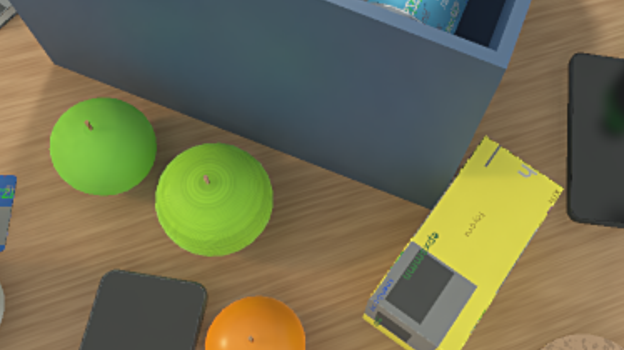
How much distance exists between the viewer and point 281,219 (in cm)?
52.3

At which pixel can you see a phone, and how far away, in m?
[611,142], 0.529 m

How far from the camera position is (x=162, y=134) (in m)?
0.546

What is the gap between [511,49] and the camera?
318 mm

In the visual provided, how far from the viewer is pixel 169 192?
1.529 feet

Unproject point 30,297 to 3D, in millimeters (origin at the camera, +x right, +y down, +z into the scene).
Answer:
(-179, 79, 509)

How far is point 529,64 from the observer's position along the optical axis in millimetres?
562

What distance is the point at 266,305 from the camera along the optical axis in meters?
0.455

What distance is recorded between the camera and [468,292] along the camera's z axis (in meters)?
0.426

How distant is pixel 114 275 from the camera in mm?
504
